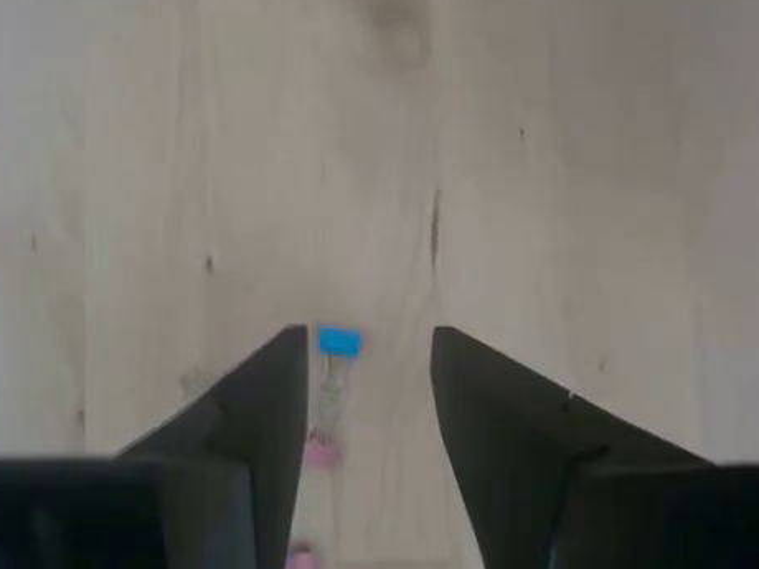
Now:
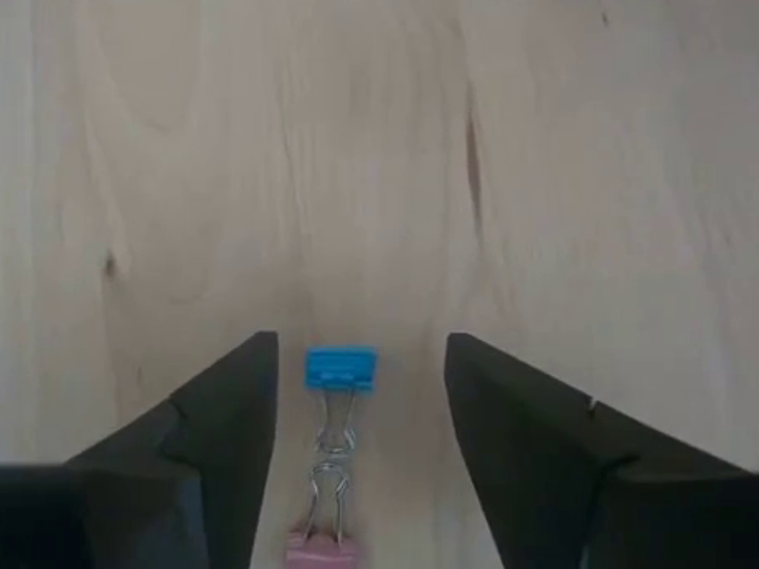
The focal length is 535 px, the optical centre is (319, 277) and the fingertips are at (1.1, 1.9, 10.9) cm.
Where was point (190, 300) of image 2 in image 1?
[255, 290]
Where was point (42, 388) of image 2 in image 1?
[162, 334]
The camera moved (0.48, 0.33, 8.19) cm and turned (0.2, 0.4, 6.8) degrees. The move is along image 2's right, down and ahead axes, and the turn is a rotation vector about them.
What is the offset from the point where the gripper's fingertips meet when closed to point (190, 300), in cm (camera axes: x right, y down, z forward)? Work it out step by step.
Match in image 1: (255, 290)
Lens distortion: small
Without the rotation = (255, 290) rotated by (-0.2, -0.4, -6.8) degrees = (253, 300)
Parallax in x = 253 - 190 = 63 px
Pixels from centre = 253 - 319 = -66 px
Depth = (focal length * move right - pixels from centre * move ahead) / parallax = (535 * 0.48 - (-66) * 8.19) / 63 = (256.8 - (-540.54)) / 63 = 797.34 / 63 = 12.7 cm
Right of the camera = (x - centre x) * depth / focal length = (190 - 319) * 12.7 / 535 = -3.1 cm
Down from the camera = (y - centre y) * depth / focal length = (300 - 277) * 12.7 / 535 = 0.5 cm
Offset = (right, down, depth) - fingertips = (-3.1, 0.5, 12.7) - (1.1, 1.9, 10.9) = (-4.2, -1.4, 1.8) cm
Between the fingers? no
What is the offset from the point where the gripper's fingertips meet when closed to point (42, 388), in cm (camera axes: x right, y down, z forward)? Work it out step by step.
Match in image 1: (162, 334)
Lens distortion: small
Without the rotation = (162, 334) rotated by (-0.2, -0.4, -6.8) degrees = (166, 354)
Parallax in x = 166 - 42 = 124 px
Pixels from centre = 166 - 319 = -153 px
Depth = (focal length * move right - pixels from centre * move ahead) / parallax = (535 * 0.48 - (-153) * 8.19) / 124 = (256.8 - (-1253.07)) / 124 = 1509.87 / 124 = 12.2 cm
Right of the camera = (x - centre x) * depth / focal length = (42 - 319) * 12.2 / 535 = -6.3 cm
Down from the camera = (y - centre y) * depth / focal length = (388 - 277) * 12.2 / 535 = 2.5 cm
Offset = (right, down, depth) - fingertips = (-6.3, 2.5, 12.2) - (1.1, 1.9, 10.9) = (-7.4, 0.6, 1.3) cm
Between the fingers? no
